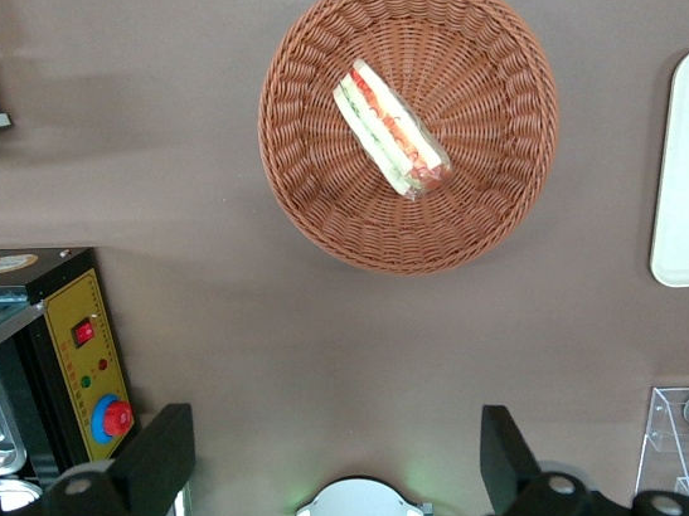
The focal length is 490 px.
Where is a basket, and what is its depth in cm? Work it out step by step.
Location: (440, 38)
Endpoints: (260, 121), (557, 121)
Span in pixels = 557 - 260 = 297 px
Actual span: about 28.8 cm
Depth = focal length * actual span / span in pixels = 490 * 28.8 / 297 = 47.5 cm
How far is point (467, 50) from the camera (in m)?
0.487
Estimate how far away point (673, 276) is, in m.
0.576
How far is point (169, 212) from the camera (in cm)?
57.3
